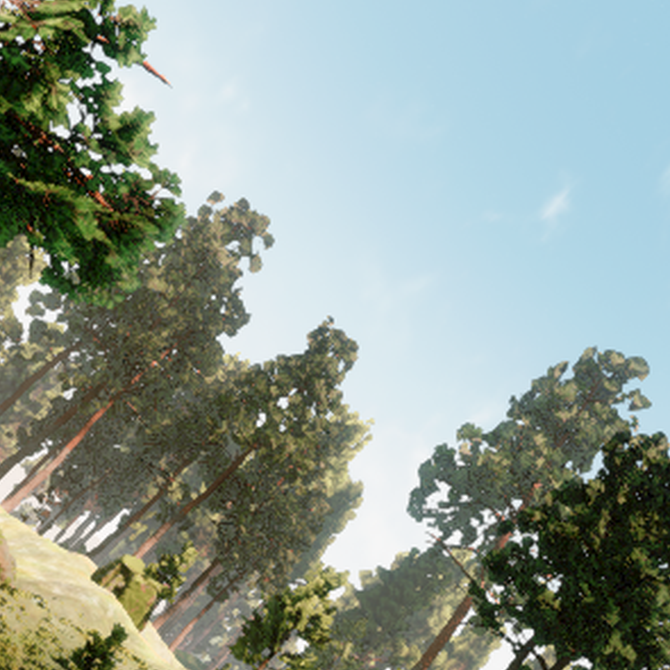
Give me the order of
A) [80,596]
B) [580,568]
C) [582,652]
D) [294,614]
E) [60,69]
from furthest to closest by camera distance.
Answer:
[294,614]
[80,596]
[580,568]
[582,652]
[60,69]

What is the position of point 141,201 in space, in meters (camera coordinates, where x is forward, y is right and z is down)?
(9.68, -2.50, -1.63)

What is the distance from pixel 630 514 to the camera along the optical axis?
107ft

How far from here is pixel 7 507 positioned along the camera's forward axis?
60027mm

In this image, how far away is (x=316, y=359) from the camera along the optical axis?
217 feet

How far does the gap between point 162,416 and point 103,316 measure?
595 inches

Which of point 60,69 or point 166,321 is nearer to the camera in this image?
point 60,69

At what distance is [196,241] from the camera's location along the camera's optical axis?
7654 centimetres

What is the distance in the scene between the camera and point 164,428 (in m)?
69.3

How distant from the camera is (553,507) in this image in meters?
34.1

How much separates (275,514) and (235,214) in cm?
3230

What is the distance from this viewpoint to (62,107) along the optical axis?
9.77m

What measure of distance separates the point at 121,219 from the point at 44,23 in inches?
116

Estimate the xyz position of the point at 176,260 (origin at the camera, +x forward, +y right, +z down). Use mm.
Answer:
(74358, -16029, -6892)

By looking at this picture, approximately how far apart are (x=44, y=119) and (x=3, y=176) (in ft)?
2.68

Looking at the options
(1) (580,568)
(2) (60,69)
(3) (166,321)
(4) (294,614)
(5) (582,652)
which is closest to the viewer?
(2) (60,69)

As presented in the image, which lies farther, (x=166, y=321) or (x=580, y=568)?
(x=166, y=321)

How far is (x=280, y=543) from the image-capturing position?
2739 inches

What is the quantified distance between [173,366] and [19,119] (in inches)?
2551

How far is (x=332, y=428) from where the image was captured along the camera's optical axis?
250 ft

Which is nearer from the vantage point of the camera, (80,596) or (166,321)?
(80,596)

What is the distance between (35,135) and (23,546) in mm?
49706

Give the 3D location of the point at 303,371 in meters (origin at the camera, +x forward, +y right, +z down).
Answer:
(65.13, -2.94, 3.65)
